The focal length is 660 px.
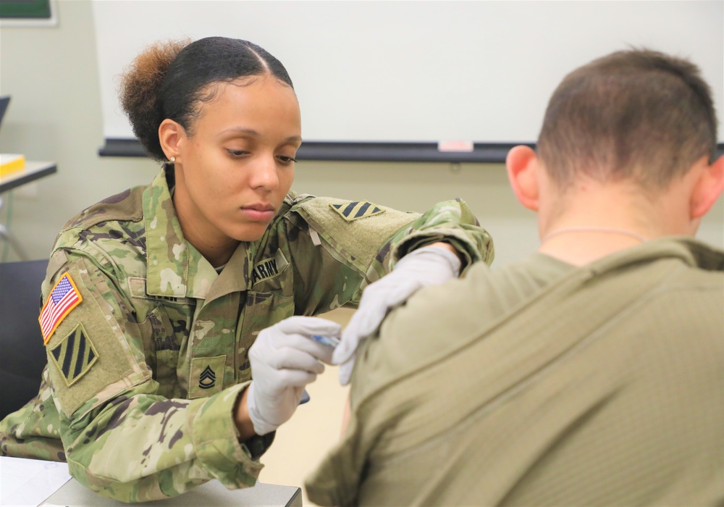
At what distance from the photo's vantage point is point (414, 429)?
63 cm

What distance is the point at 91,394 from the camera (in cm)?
105

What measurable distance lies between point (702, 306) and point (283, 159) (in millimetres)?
845

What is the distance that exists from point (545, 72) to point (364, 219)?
157cm

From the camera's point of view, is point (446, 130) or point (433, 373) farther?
point (446, 130)

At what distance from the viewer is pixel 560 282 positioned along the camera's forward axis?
621 mm

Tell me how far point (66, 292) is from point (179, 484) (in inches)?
15.5

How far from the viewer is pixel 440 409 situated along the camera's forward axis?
0.61 m

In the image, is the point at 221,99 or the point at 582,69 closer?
the point at 582,69

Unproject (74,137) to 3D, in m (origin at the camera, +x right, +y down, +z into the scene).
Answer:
(-1.42, -0.57, 3.26)

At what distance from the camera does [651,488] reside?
603 mm

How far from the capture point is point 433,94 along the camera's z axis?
2729 millimetres

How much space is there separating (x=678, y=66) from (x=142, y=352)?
924mm

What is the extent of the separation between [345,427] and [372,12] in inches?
90.6

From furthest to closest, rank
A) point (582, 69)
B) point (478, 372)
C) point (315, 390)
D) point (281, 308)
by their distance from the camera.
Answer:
point (315, 390) > point (281, 308) > point (582, 69) > point (478, 372)

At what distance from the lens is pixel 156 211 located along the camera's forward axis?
1324 mm

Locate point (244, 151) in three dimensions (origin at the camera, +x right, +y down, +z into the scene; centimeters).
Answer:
(-21, -18, 120)

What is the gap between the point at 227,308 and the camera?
4.36 ft

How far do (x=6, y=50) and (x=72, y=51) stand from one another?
36 cm

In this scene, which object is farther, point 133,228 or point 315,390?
point 315,390

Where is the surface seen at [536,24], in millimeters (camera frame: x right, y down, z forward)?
(685, -898, 2586)

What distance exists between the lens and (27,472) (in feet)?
3.47

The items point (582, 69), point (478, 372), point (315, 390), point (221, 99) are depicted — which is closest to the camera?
point (478, 372)
